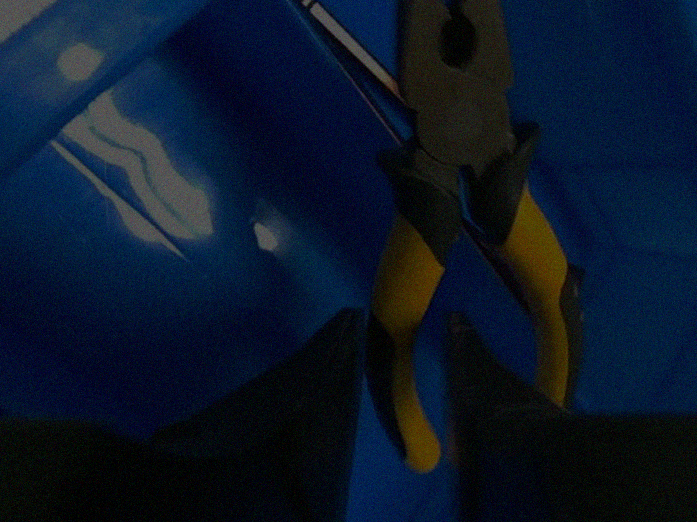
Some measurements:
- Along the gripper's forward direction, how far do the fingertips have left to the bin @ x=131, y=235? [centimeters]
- The bin @ x=131, y=235 is 1.9 centimeters ahead.
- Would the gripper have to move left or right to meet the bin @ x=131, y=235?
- Pretty sure it's left.
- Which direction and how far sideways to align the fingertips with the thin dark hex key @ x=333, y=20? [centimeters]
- Just about 2.2 centimeters left.
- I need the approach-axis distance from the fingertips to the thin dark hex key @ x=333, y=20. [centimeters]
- Approximately 8.4 centimeters.
